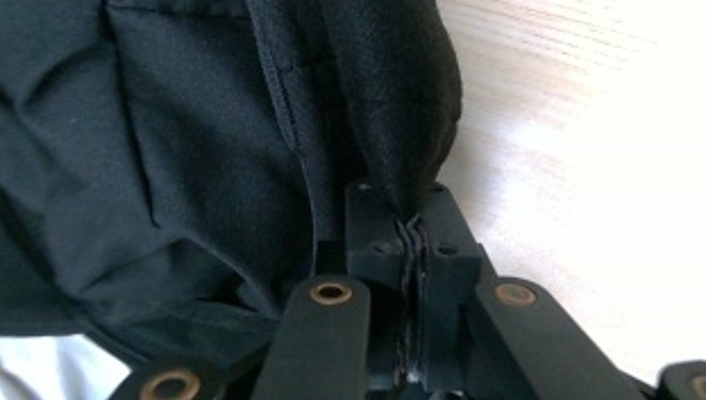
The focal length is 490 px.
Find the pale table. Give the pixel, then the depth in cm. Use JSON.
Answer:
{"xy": [643, 139], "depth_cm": 15.3}

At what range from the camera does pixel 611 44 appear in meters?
0.146

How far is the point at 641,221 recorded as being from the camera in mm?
162

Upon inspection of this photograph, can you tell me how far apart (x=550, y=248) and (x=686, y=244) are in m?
0.041

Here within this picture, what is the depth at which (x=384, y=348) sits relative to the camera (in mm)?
86

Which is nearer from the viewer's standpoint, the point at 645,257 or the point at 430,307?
the point at 430,307

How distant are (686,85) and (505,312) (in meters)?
0.117

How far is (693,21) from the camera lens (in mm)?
137

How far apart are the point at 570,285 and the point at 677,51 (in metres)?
0.084

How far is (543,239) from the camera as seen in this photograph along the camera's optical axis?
0.176m

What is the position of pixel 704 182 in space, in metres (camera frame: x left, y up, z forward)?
(-0.108, 0.005, 0.151)

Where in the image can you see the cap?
(98, 105)

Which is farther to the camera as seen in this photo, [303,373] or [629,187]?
[629,187]

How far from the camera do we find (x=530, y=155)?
0.167 metres

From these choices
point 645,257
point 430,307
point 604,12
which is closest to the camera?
point 430,307

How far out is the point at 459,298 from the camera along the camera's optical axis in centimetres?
8.1

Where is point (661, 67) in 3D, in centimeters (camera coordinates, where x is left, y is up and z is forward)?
(-9.1, 3.9, 14.4)

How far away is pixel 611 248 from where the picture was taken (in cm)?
16.9
